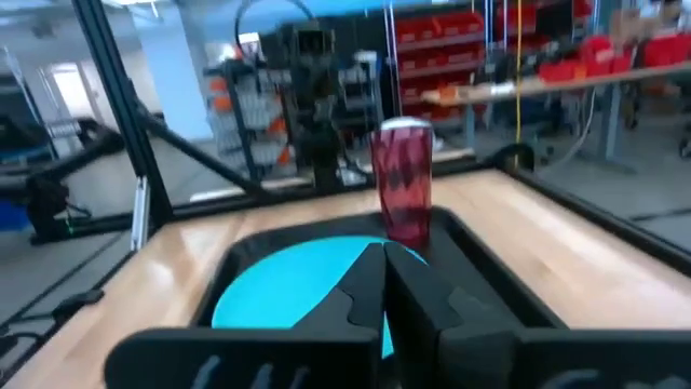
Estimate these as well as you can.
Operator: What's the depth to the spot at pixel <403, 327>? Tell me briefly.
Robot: Close to 0.08 meters.
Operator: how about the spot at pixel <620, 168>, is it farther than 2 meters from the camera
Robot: Yes
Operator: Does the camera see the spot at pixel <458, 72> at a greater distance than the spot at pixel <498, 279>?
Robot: Yes
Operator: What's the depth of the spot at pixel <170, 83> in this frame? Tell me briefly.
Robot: Somewhere near 4.57 meters.
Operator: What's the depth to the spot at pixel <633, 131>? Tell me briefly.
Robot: 3.60 meters, roughly.
